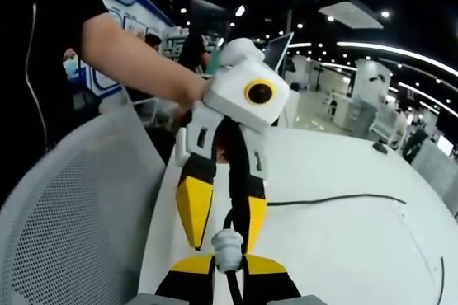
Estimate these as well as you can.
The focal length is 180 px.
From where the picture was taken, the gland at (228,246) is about 11.0 centimetres away.
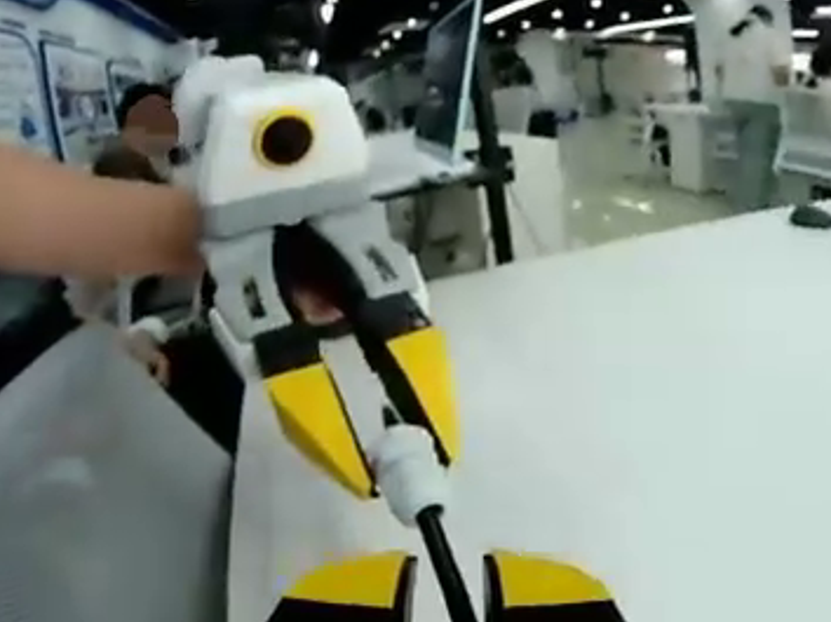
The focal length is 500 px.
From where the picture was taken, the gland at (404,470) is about 13.7 centimetres away.
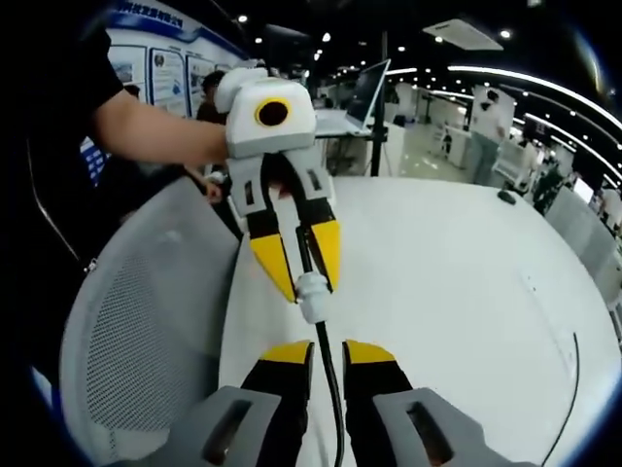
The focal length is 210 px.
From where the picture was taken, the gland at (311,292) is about 12.2 centimetres away.
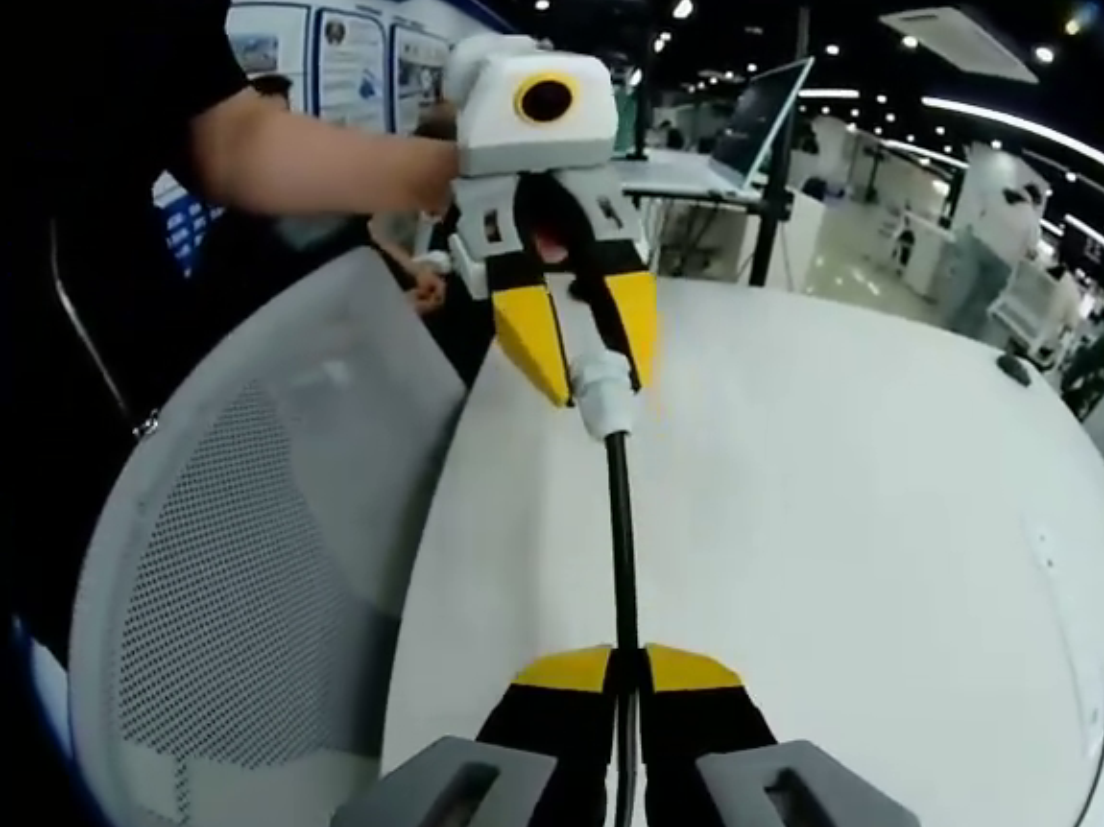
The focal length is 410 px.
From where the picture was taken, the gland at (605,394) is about 12.8 centimetres away.
